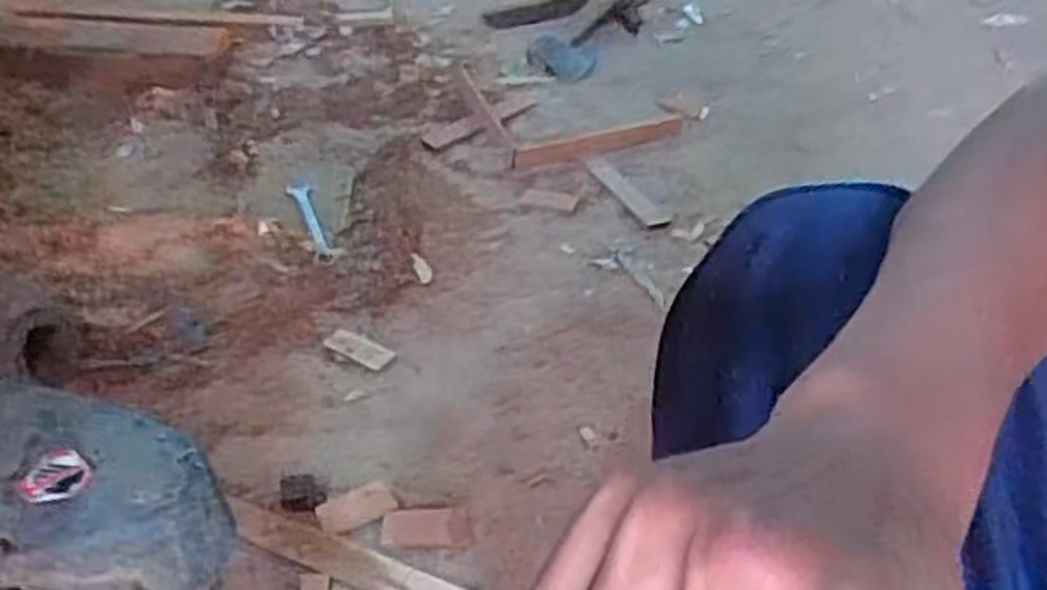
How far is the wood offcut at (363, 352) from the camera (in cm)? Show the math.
Opposite edges: (329, 335), (388, 364)
Real size ≈ 7.4 cm
Size in the image = √((388 − 329)² + (364 − 335)²) = 66 px
Focal length ≈ 1000 px
Distance = focal length × real size ÷ size in the image = 1000 × 7.4 ÷ 66 = 112.1 cm
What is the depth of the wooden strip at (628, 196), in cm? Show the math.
Opposite edges: (584, 160), (663, 225)
Real size ≈ 14.9 cm
Size in the image = √((663 − 584)² + (225 − 160)²) = 102 px
Distance = focal length × real size ÷ size in the image = 1000 × 14.9 ÷ 102 = 146.1 cm
